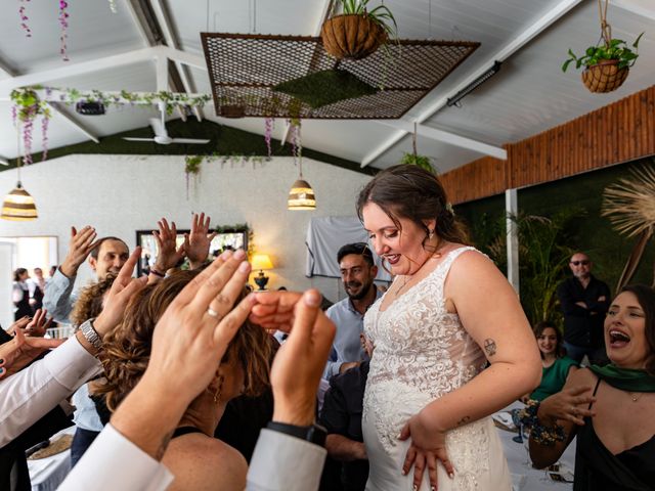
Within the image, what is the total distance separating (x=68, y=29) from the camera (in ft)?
19.4

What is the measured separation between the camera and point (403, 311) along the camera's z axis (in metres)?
1.37

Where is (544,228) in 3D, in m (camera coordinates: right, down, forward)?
(2.78, -0.22, 6.56)

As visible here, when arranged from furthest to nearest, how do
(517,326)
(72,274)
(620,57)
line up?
(620,57), (72,274), (517,326)

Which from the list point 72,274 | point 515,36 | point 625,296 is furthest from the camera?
point 515,36

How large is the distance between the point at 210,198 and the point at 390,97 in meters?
6.25

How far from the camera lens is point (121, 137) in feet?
35.0

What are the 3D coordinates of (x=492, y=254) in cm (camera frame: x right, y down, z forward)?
(257, 14, 798)

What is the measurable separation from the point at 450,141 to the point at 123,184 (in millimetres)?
6761

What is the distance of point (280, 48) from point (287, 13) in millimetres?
1661

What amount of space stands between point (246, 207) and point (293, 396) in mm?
10517

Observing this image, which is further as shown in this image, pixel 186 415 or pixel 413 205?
pixel 413 205

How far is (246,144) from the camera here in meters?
11.0

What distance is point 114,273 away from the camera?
231cm

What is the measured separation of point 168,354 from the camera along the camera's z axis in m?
0.58

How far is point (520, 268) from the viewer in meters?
7.25

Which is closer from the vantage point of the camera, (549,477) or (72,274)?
(549,477)

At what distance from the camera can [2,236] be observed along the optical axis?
10172mm

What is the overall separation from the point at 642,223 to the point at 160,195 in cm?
872

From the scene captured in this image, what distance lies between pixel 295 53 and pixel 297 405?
13.6 feet

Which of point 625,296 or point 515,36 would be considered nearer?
point 625,296

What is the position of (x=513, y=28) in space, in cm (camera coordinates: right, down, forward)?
(165, -193, 455)

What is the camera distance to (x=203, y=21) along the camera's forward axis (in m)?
6.52
